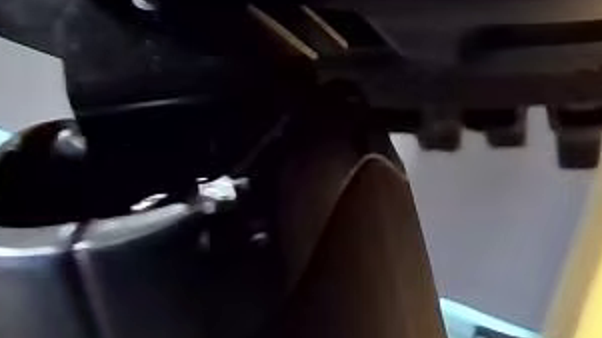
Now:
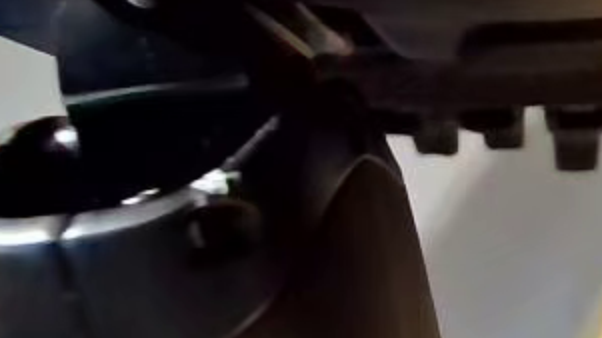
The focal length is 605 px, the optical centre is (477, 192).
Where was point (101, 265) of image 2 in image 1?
on the gripper
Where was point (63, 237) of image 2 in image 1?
on the gripper
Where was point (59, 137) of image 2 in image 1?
on the gripper
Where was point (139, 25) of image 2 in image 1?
on the gripper
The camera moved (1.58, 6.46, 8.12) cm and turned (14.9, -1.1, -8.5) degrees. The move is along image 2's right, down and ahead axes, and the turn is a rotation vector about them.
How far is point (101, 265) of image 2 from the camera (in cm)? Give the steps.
Match in image 1: it moves with the camera, so can't triangulate
Estimated depth ≈ 5.1 cm
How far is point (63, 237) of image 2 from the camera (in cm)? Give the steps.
Match in image 1: it moves with the camera, so can't triangulate
Estimated depth ≈ 5.1 cm
